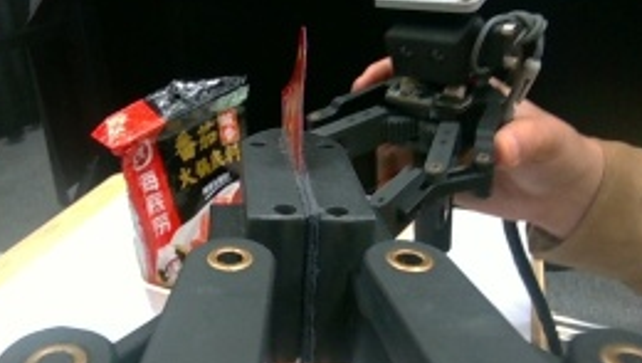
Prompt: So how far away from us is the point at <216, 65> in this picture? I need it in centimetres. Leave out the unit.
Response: 147.1

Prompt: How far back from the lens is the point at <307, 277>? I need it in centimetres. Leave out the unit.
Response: 9.1

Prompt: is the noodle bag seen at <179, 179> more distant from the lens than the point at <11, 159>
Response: Nope

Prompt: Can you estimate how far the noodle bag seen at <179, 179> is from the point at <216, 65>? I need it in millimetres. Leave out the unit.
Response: 1073

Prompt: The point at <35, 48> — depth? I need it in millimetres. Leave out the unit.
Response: 1393

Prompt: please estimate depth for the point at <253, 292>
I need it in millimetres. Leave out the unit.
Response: 70

